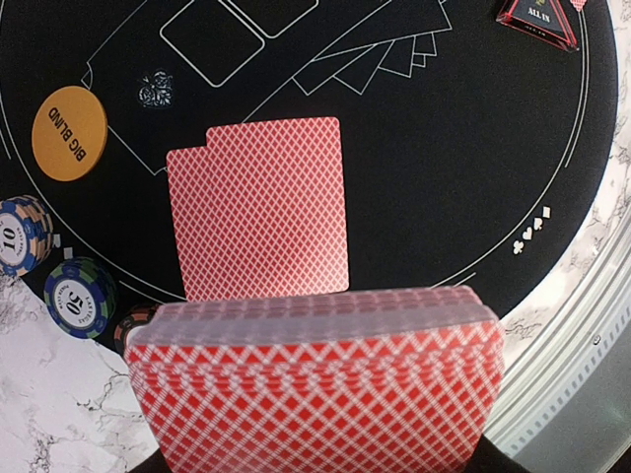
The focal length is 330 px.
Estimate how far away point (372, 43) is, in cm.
14.4
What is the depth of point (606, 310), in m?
0.227
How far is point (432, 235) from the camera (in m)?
0.174
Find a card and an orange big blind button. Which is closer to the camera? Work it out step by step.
Card: at (259, 211), depth: about 15.6 cm
Orange big blind button: at (71, 118), depth: about 12.6 cm
Depths: 12.6 < 15.6
Answer: orange big blind button
